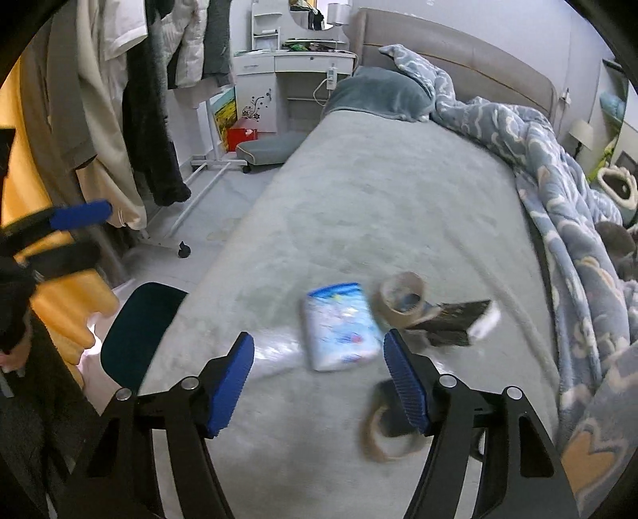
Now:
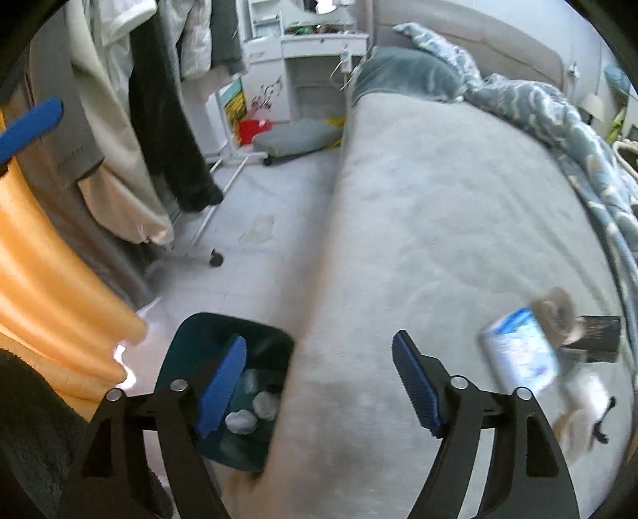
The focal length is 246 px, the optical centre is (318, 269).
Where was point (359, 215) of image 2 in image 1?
[258, 211]
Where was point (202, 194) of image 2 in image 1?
[170, 191]
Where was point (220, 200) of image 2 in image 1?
[186, 198]
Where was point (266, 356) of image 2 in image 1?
hidden
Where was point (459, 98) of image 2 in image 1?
[424, 117]
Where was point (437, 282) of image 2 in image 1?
[288, 259]
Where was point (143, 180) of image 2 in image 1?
[126, 175]
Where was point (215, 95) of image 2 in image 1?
[205, 103]
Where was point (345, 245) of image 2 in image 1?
[238, 232]
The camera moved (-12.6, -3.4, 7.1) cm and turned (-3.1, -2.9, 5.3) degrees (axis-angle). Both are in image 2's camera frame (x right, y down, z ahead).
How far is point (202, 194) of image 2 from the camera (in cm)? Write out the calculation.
Same point in image 1: (170, 191)
Lens distortion: too large to triangulate
Depth by eye ≈ 50.0 cm
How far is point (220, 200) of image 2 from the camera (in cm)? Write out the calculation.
Same point in image 1: (186, 198)
Lens distortion: too large to triangulate
Depth by eye ≈ 55.0 cm
